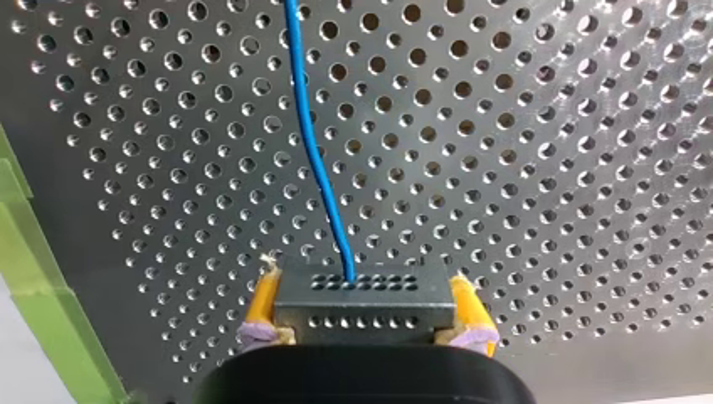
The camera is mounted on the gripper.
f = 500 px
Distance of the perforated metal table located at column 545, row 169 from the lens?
27.4 cm

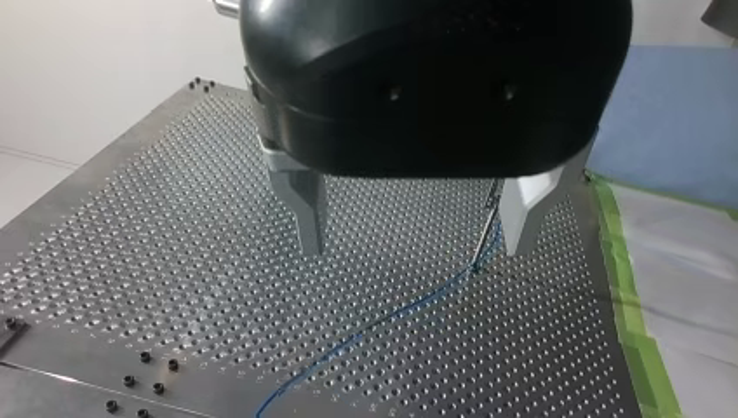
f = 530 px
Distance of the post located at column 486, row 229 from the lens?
70.7 cm

